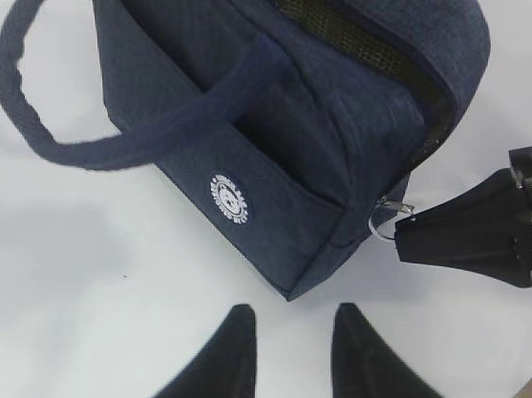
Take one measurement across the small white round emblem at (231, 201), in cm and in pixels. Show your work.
True span ≈ 3.5 cm
Edges: (213, 176), (245, 221)
Span in the image = √((245 - 213)² + (221 - 176)²) = 55 px
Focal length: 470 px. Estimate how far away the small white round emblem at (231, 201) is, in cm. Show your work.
Depth = focal length × true span / span in the image = 470 × 3.5 / 55 = 29.9 cm
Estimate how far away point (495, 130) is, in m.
0.433
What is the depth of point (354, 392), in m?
0.089
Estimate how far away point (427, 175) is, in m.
0.403
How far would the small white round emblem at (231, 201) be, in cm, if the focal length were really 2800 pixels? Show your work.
Depth = focal length × true span / span in the image = 2800 × 3.5 / 55 = 178.2 cm
